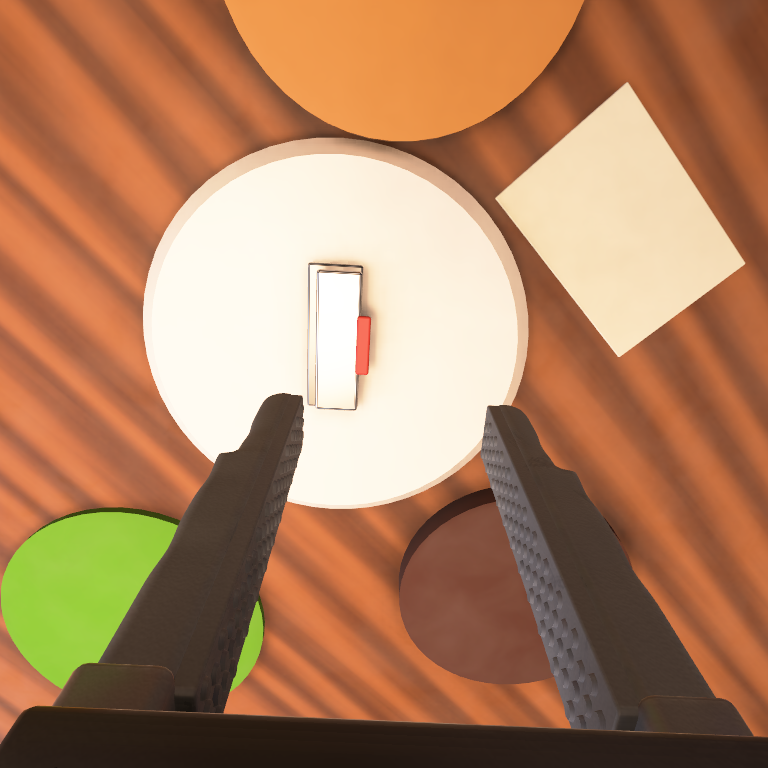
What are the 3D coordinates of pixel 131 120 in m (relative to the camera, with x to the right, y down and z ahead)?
(-0.140, -0.146, 0.311)

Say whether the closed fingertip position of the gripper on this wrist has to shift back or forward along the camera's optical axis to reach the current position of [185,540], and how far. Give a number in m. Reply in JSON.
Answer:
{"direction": "back", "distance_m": 0.069}

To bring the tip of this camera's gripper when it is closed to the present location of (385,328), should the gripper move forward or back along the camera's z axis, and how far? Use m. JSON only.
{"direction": "forward", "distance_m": 0.171}

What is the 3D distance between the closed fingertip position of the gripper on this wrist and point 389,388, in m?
0.19

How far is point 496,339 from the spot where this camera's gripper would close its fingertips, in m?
0.19

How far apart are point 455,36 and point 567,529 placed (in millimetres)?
268

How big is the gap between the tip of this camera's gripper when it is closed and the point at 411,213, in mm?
183

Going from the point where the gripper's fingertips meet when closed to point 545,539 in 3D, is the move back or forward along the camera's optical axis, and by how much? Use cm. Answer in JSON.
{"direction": "back", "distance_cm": 6.2}

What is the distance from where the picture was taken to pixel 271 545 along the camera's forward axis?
0.397 feet

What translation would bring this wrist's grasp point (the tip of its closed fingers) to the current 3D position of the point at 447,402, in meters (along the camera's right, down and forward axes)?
(0.038, -0.001, 0.189)

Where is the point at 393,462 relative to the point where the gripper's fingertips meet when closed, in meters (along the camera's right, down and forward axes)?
(0.003, 0.040, 0.205)

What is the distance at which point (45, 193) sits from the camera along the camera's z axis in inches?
12.79

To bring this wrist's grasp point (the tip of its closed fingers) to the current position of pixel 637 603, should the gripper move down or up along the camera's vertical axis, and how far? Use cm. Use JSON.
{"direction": "down", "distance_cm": 2.3}

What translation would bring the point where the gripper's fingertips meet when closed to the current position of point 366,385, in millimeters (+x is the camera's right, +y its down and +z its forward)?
(-14, -11, 185)

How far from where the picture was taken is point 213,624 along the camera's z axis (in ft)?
0.27

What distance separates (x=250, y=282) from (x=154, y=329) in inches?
2.64

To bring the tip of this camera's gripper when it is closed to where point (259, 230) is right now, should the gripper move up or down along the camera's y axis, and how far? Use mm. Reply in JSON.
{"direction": "up", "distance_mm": 99}

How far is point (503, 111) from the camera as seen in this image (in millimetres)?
309

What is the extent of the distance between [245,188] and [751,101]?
0.28 m

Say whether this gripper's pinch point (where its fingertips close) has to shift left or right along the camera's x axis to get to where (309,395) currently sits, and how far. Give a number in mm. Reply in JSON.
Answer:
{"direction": "left", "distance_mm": 50}
